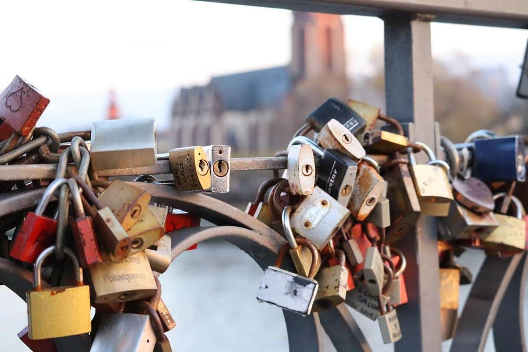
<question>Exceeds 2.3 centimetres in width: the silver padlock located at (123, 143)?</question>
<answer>yep</answer>
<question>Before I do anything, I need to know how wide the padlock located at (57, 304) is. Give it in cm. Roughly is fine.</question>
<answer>The width across the padlock located at (57, 304) works out to 5 centimetres.</answer>
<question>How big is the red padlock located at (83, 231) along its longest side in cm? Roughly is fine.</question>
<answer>The true length of the red padlock located at (83, 231), not its pixel size, is 7 centimetres.</answer>
